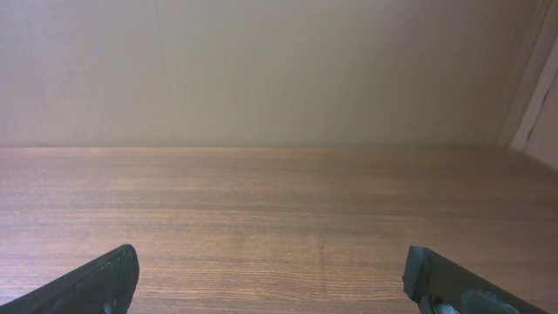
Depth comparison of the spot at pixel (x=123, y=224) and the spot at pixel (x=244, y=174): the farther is the spot at pixel (x=244, y=174).
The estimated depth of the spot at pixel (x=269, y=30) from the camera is 540mm.
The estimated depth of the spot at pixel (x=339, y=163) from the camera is 559mm.
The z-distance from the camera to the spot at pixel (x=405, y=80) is 580mm.
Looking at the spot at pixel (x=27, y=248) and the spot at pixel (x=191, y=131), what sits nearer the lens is the spot at pixel (x=27, y=248).
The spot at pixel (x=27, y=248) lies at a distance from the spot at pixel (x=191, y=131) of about 350mm.
